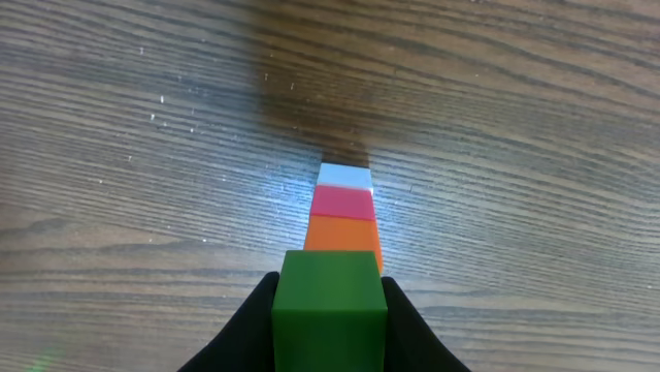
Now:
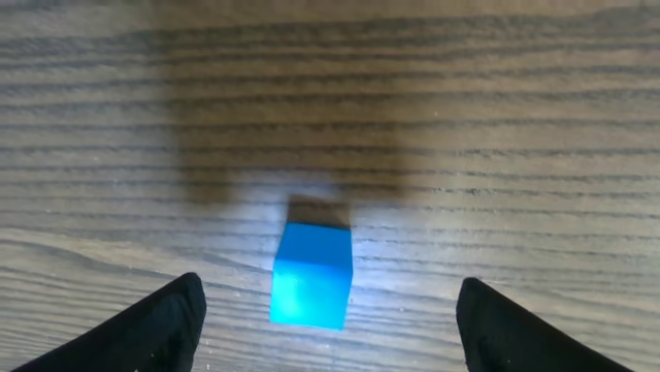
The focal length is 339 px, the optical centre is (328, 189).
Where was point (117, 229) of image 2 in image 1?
out of view
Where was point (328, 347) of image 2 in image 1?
[390, 53]
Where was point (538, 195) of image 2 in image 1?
out of view
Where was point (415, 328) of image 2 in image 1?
[480, 29]
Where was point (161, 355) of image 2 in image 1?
on the gripper
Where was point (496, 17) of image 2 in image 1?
out of view
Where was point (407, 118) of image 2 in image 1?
out of view
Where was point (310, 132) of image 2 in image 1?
out of view
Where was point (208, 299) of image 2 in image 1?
on the gripper
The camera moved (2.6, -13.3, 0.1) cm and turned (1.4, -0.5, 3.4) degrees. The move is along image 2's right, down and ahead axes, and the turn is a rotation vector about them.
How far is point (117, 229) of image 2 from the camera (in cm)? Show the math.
Same point in image 1: out of view, so can't triangulate
Depth by eye ~ 13.7 cm
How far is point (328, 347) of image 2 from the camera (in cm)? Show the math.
Same point in image 1: (390, 53)
Lens distortion: small
Corrected for the turn = (390, 53) rotated by (-1.4, 0.5, -3.4) degrees = (385, 59)
Disparity in y = 59 - 347 = -288 px
Pixels from centre = 59 - 189 = -130 px
Depth = (focal length * move down - pixels from centre * move ahead) / disparity = (339 * (-13.3) - (-130) * 0.1) / (-288) = (-4508.7 - (-13)) / (-288) = -4495.7 / (-288) = 15.6 cm
